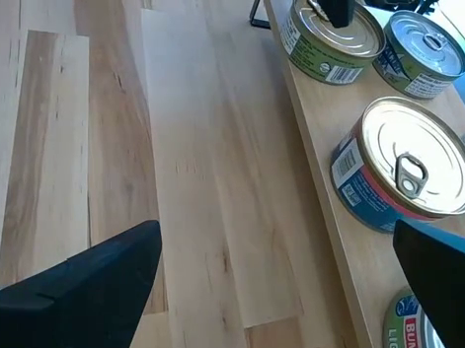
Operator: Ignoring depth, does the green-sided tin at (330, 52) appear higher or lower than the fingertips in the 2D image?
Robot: Higher.
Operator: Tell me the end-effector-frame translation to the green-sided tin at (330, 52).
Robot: 5.0 cm right, 5.9 cm up, 16.9 cm forward.
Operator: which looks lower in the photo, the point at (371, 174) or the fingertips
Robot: The fingertips.
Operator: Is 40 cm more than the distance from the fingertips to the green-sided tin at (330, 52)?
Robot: Yes.
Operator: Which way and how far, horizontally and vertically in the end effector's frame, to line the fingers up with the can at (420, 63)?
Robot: 13.4 cm right, 5.1 cm up.
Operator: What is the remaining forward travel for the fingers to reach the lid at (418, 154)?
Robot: 9.8 cm.
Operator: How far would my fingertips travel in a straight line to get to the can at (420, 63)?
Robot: 24.1 cm.
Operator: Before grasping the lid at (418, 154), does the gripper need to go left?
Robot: No.
